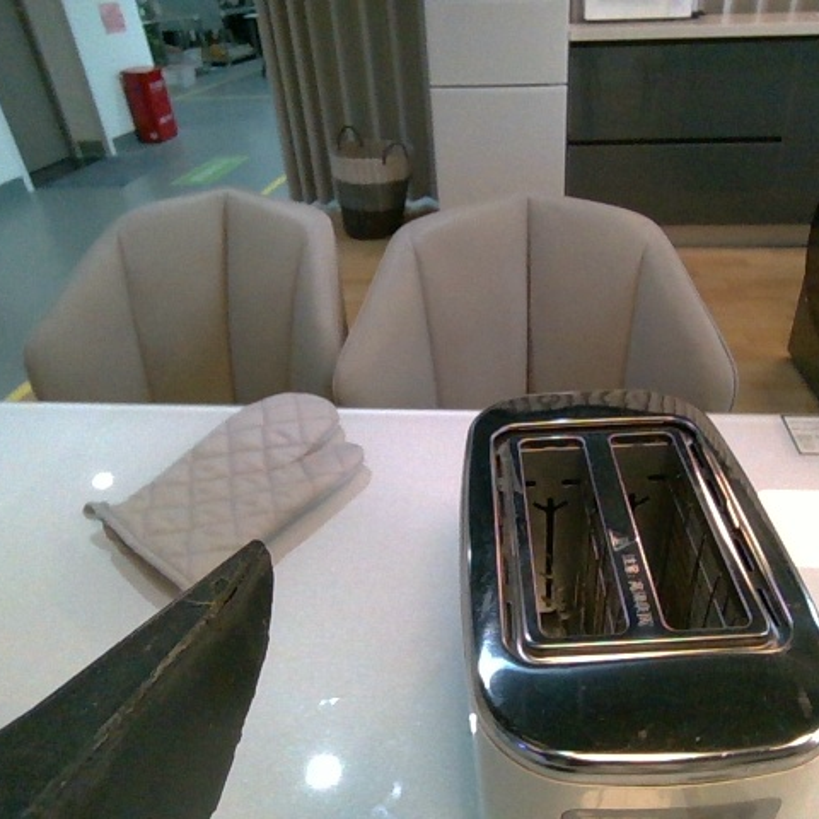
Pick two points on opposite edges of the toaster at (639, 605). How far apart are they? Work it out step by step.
Real span ≈ 15.4 cm
Opposite edges: (463, 609), (811, 602)
Apparent span = √((811 - 463)² + (609 - 602)²) = 348 px
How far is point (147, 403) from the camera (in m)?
1.033
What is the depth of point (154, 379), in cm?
102.7
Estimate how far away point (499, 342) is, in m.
0.923
